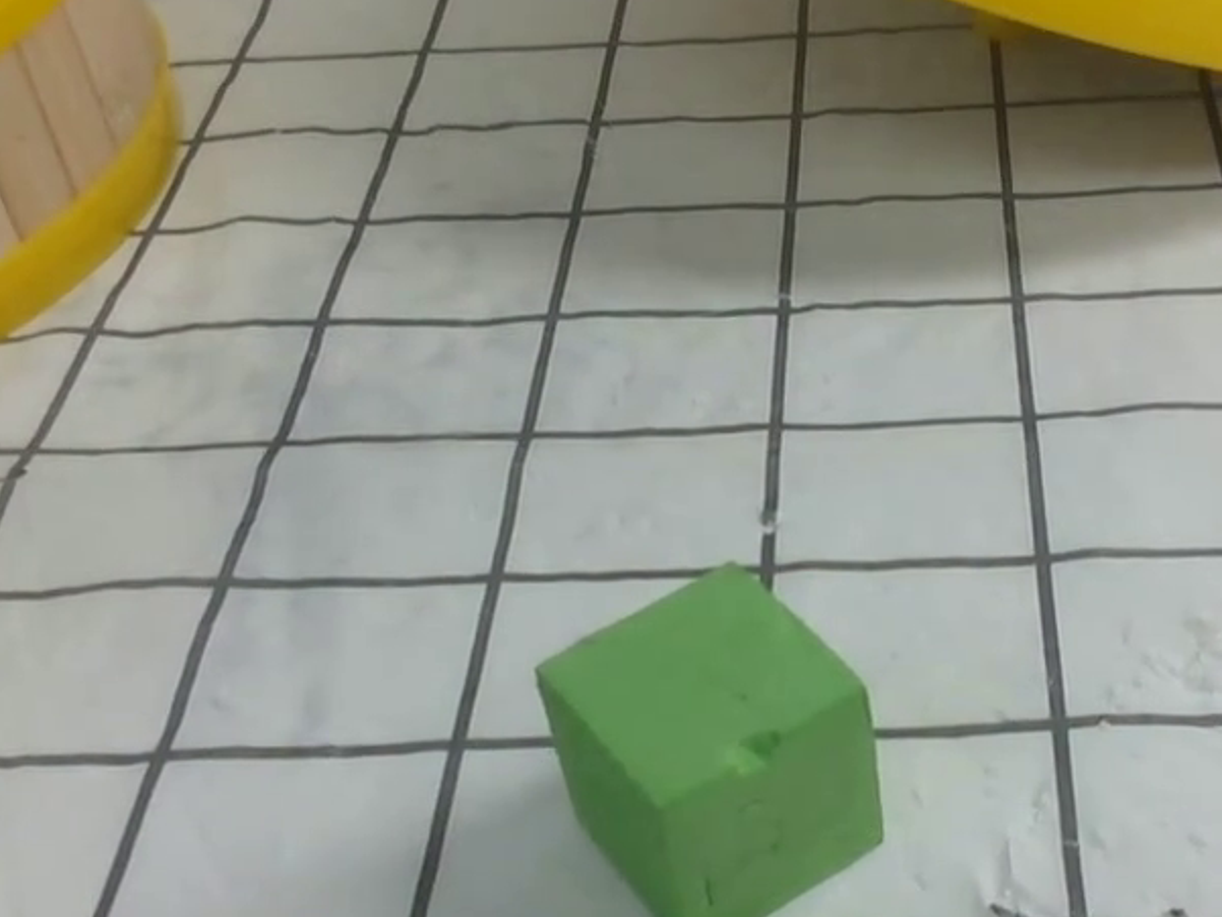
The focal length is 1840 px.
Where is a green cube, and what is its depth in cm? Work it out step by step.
Position in the image: (698, 698)
Opposite edges: (636, 612), (803, 891)
Size in pixels = sqrt((803 - 636)^2 + (891 - 612)^2) = 325 px
Real size ≈ 4.4 cm
Distance = focal length * real size / size in pixels = 1840 * 4.4 / 325 = 24.9 cm
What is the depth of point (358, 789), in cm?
28.1
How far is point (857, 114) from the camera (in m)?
0.422
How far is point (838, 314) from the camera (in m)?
0.364
